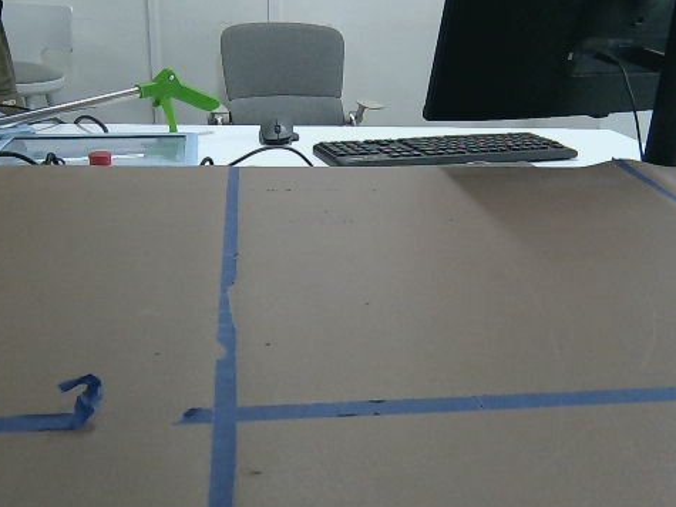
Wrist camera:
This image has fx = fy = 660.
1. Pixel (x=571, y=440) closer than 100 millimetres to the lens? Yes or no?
No
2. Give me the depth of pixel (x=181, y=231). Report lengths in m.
0.479 metres
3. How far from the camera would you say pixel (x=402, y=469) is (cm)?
25.5 centimetres
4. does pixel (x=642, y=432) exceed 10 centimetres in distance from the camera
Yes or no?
Yes
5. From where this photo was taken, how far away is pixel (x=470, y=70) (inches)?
28.2 inches
